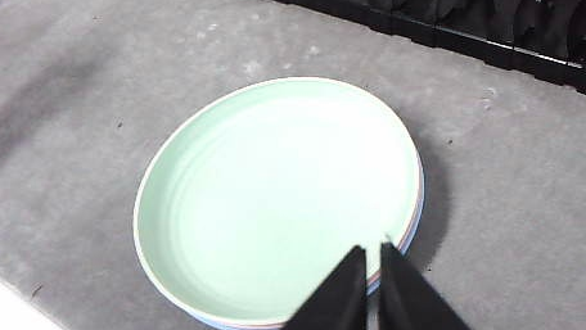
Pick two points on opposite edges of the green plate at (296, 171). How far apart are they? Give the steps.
Real size ≈ 20.2 cm
Edge pixels: (141, 261), (412, 142)
Size in the image = √((412 − 141)² + (261 − 142)²) = 296 px
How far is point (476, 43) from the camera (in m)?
0.489
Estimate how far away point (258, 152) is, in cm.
46.1
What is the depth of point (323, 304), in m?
0.094
